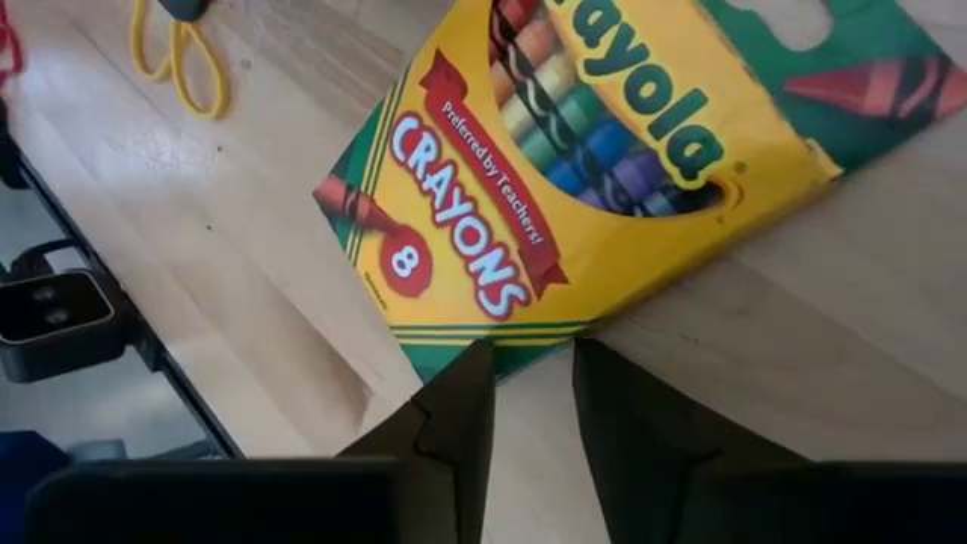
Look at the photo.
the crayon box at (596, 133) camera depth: 3.2 inches.
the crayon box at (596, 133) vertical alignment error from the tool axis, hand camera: Up: 1.9 inches.
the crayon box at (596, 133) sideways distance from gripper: Right: 0.3 inches.
